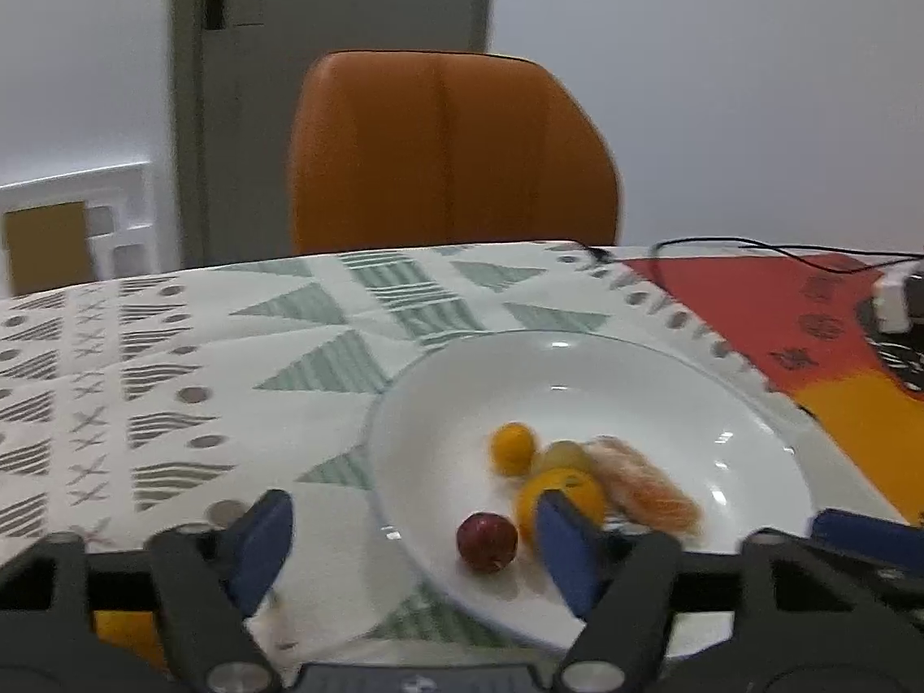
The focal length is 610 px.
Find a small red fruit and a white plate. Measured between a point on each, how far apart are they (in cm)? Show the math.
Small red fruit: at (486, 541), depth ≈ 22.1 cm
White plate: at (594, 377), depth ≈ 32.0 cm
Gap across the image ≈ 9.2 cm
Depth gap = 32.0 − 22.1 = 9.9 cm
Straight-line distance = √(gap across the image² + depth gap²) = √(9.2² + 9.9²) = 13.5 cm
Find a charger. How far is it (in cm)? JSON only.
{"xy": [911, 296], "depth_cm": 45.3}
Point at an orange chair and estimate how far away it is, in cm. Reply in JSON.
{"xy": [452, 158], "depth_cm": 77.1}
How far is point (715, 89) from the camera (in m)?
0.91
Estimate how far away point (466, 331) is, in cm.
38.8
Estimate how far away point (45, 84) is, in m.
1.22
